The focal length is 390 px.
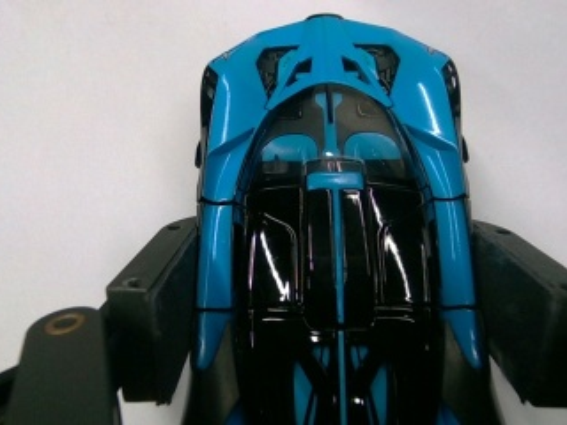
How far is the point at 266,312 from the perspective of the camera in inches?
2.97

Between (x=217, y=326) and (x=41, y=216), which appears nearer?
(x=217, y=326)

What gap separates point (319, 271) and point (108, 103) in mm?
108

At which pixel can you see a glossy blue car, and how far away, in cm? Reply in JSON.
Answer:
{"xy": [335, 220], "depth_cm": 7.4}

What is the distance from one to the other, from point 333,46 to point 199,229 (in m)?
0.053

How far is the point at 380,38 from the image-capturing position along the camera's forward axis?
0.092m

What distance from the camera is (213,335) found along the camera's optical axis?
0.247 feet

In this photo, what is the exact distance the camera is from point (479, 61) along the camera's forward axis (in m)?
0.136

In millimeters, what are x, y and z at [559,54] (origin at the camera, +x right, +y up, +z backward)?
(99, 57, -135)

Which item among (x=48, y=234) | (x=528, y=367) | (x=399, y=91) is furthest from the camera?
(x=48, y=234)

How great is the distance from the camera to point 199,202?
0.274ft

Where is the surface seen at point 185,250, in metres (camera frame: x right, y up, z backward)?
(-0.019, -0.007, -0.075)

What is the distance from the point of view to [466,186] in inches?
3.18

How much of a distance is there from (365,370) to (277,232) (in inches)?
1.23

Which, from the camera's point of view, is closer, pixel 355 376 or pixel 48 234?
pixel 355 376

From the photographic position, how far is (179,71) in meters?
0.142

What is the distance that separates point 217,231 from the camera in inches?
3.16

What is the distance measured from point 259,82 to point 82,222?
0.246ft
